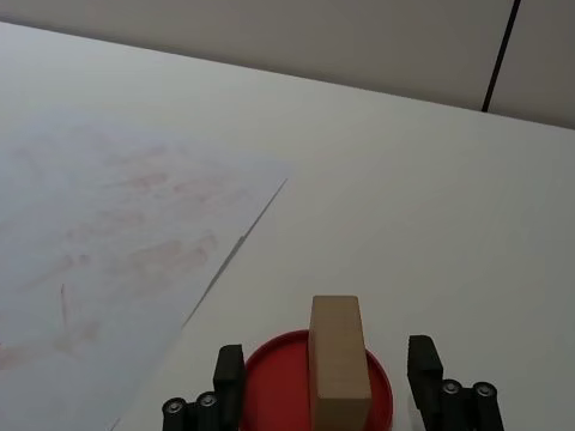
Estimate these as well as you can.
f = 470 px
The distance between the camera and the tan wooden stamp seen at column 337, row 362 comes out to 17.2 cm.
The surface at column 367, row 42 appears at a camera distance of 39.4 cm.
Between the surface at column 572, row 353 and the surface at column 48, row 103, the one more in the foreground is the surface at column 572, row 353.
